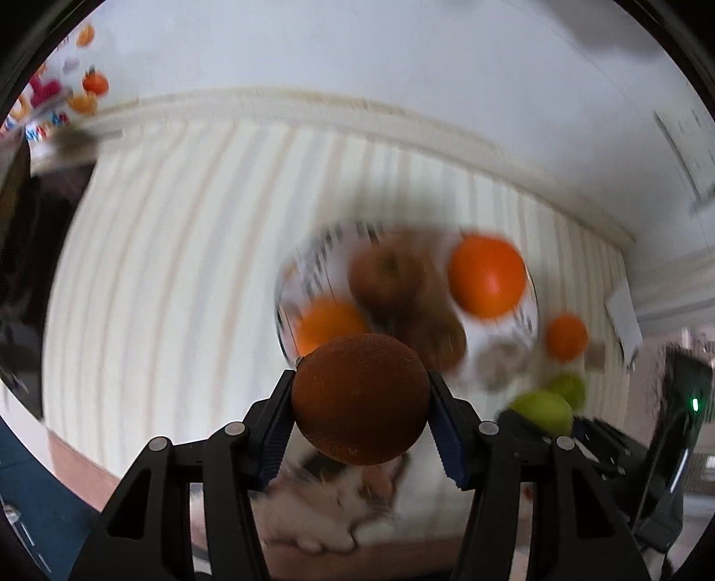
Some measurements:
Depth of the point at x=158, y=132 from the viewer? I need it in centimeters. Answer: 26.2 cm
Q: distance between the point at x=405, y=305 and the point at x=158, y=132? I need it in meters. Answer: 0.418 m
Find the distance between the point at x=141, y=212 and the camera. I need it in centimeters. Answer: 24.5 cm
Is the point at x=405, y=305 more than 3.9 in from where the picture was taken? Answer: Yes
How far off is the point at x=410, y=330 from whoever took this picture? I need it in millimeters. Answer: 213 mm
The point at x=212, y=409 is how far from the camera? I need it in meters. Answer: 0.229 m
